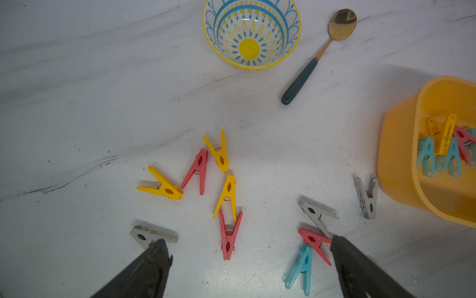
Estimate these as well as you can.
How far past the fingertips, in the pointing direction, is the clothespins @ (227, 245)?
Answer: 7.6 cm
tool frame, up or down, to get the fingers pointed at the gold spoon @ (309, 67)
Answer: Up
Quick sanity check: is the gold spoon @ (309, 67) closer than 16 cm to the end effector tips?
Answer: Nope
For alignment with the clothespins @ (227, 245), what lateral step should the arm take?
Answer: Left by 2.1 cm
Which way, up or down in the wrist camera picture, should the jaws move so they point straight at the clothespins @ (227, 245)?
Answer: Down
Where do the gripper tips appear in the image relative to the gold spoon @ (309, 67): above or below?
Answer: Below
